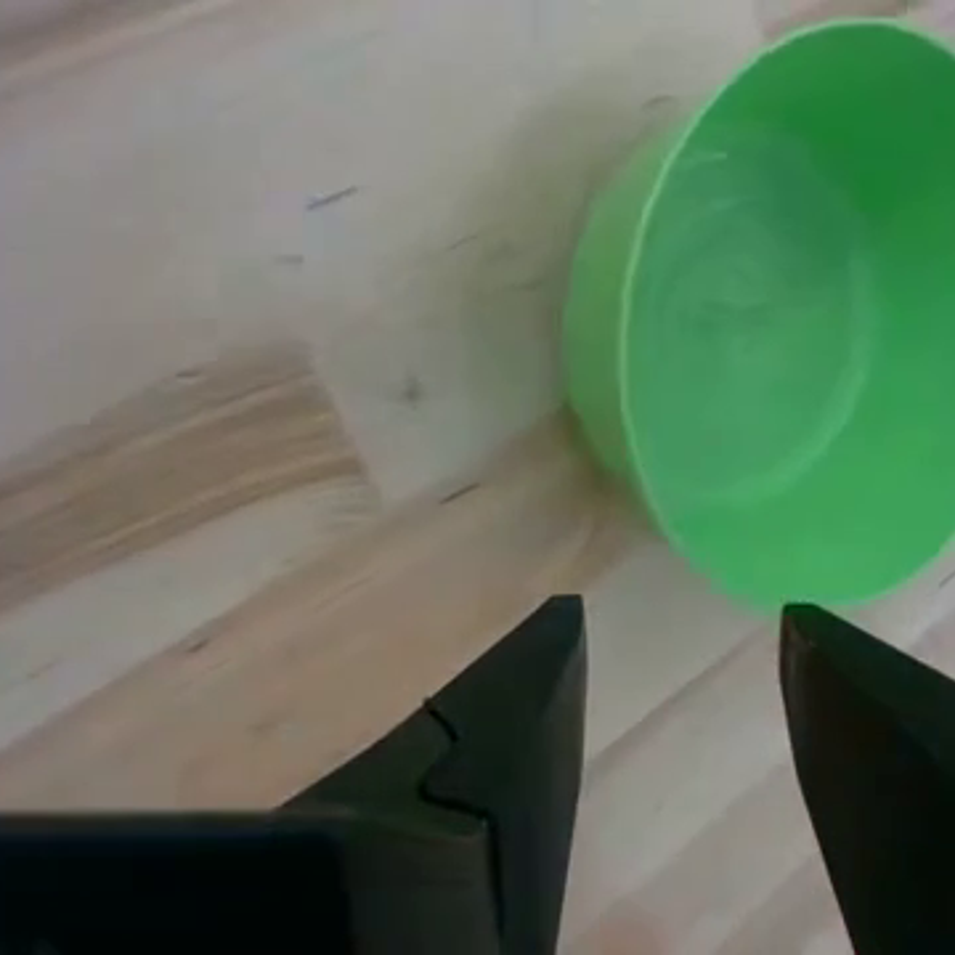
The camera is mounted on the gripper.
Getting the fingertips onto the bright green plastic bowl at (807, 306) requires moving four centimetres right, two centimetres up and thirteen centimetres forward.
